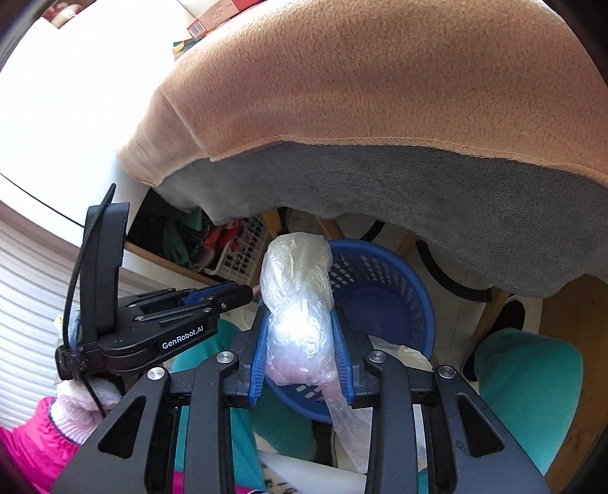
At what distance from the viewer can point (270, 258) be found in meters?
0.133

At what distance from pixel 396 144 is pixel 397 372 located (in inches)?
3.81

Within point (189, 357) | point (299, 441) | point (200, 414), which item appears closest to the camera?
point (200, 414)

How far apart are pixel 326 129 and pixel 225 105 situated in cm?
6.7

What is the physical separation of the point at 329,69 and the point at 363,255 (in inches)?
10.51

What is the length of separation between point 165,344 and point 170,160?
211mm

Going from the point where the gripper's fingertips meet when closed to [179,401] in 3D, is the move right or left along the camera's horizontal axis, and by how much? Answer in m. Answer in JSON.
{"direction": "left", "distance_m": 0.041}

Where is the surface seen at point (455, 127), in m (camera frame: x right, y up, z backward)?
(0.064, 0.051, -0.070)

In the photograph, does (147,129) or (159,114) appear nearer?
(159,114)

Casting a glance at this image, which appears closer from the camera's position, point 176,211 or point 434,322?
point 434,322

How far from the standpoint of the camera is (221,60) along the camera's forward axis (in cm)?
8.9

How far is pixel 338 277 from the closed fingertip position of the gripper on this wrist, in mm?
313

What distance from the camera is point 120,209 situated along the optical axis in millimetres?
103

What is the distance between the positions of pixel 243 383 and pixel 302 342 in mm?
38

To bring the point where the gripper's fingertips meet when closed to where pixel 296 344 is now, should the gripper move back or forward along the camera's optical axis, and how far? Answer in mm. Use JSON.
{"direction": "back", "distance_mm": 31}

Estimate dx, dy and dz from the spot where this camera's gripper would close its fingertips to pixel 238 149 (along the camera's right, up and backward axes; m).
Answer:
(-0.045, 0.110, -0.022)

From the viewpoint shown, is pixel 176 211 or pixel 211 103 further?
pixel 176 211

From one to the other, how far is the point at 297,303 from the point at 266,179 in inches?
6.26

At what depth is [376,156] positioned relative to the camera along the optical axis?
0.433 ft

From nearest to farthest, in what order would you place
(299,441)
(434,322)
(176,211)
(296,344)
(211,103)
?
(296,344)
(211,103)
(434,322)
(299,441)
(176,211)

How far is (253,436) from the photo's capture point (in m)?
0.256

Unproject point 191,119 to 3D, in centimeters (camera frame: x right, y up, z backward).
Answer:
(-7.9, 9.8, -13.8)

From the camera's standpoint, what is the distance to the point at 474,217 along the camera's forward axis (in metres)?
0.122

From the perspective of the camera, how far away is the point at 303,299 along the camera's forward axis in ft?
0.371

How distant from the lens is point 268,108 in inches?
4.43

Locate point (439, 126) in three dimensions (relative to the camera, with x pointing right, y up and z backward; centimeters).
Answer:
(5.9, 5.3, -7.4)

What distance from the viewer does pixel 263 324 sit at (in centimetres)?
10.3
